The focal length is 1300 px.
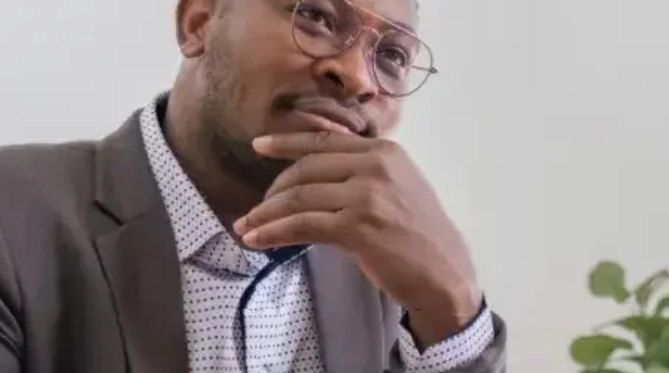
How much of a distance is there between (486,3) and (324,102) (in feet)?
10.6

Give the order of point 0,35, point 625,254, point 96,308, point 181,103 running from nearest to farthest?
point 96,308 → point 181,103 → point 0,35 → point 625,254

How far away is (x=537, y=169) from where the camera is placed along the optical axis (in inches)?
172

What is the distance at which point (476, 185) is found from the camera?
4.37m

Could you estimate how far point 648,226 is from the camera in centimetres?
400

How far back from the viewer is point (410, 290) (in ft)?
3.85

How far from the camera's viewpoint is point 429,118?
4.26 metres

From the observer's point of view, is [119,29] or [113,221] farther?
[119,29]

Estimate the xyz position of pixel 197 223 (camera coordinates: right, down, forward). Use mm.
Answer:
(-131, 35, 1263)

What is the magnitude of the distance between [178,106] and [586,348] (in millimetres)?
2410

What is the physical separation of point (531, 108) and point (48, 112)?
180 centimetres

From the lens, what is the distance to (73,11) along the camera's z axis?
11.0 ft

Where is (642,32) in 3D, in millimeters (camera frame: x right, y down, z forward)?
(982, -492, 4103)

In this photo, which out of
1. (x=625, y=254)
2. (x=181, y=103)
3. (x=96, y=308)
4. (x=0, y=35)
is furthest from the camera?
(x=625, y=254)

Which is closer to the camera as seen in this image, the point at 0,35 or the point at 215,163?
the point at 215,163

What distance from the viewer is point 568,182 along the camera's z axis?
14.0 ft

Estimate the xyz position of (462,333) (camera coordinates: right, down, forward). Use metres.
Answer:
(0.12, 0.14, 1.19)

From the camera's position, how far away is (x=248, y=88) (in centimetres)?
136

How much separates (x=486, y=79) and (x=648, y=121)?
634 millimetres

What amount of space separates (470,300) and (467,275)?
2cm

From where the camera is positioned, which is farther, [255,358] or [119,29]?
[119,29]

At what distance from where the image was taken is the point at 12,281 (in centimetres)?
116

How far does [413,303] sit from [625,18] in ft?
10.4
